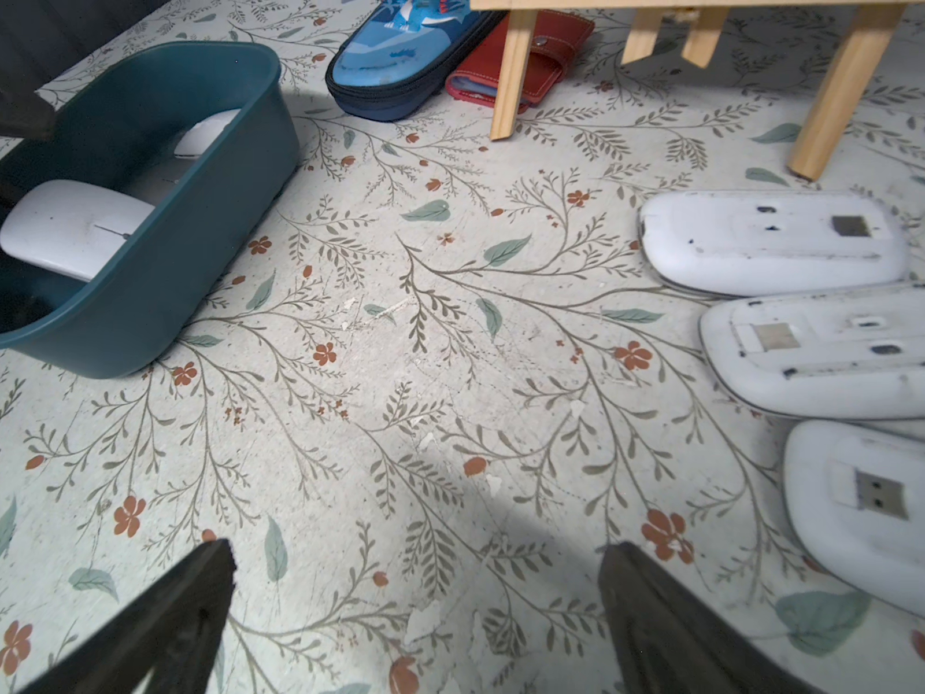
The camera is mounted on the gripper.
<question>Gripper-to-white mouse at column 69, row 225 alignment offset, please.</question>
<answer>left: 0.204 m, up: 0.043 m</answer>
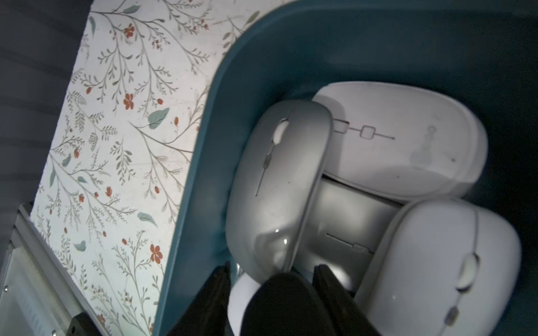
<question>Gripper-to-dark teal storage box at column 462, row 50 alignment offset, please.</question>
<answer>right: 0.079 m, up: 0.093 m</answer>
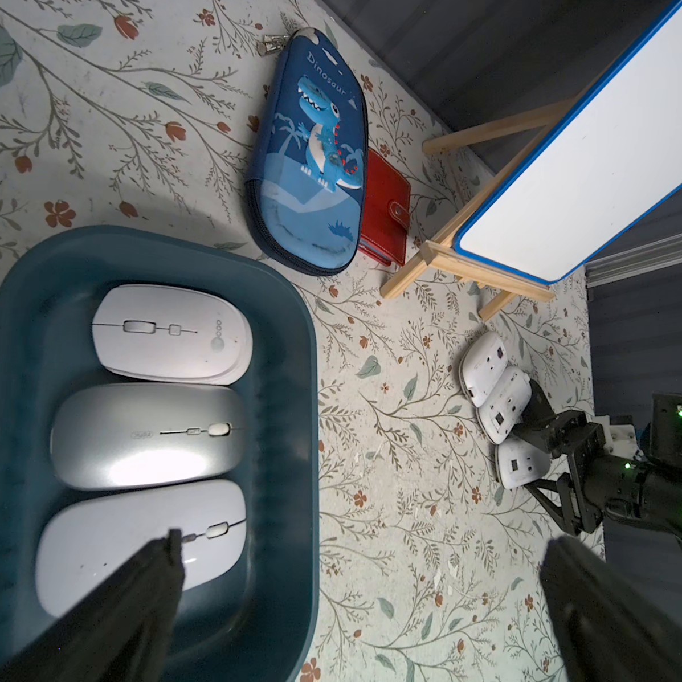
<question>Gripper-to-dark teal storage box at column 245, row 621 alignment offset, please.</question>
<answer>left: 0.077 m, down: 0.194 m</answer>
